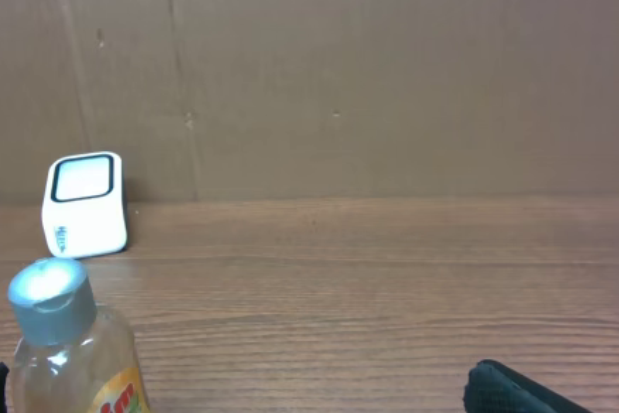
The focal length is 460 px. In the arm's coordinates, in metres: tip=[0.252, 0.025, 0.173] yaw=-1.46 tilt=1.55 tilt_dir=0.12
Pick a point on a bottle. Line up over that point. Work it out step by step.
Bottle: at (79, 400)
Going straight down, the gripper lands: below the picture
Offset right in the picture ≈ -0.077 m
Offset up in the picture ≈ 0.066 m
Picture right, in the arm's axes = (cos(yaw), sin(yaw)) = (cos(-1.46), sin(-1.46)) = (0.111, -0.994)
Picture up, in the arm's axes = (-sin(yaw), cos(yaw)) = (0.994, 0.111)
Move = offset right * picture right + offset up * picture up = -0.077 * (0.111, -0.994) + 0.066 * (0.994, 0.111) = (0.057, 0.084) m
Goal = tip + move = (0.252, 0.025) + (0.057, 0.084) = (0.309, 0.109) m
Length of the move = sqrt(0.057^2 + 0.084^2) = 0.102 m
Lined up before the move (within 0.02 m)? 0.102 >= 0.02, so no
